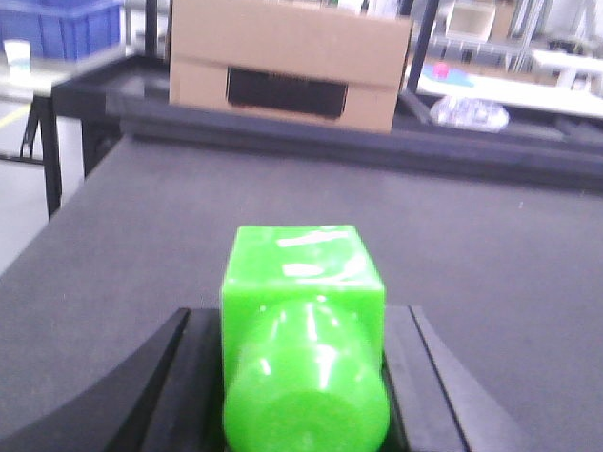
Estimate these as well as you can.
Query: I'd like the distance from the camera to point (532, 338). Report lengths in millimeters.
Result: 568 mm
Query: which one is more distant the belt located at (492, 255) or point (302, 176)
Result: Point (302, 176)
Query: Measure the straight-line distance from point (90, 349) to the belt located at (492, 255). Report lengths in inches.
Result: 22.3 in
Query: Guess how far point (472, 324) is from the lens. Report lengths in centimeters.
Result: 57.3 cm
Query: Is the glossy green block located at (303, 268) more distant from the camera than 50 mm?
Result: Yes
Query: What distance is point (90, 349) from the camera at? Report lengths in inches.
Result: 17.7 in
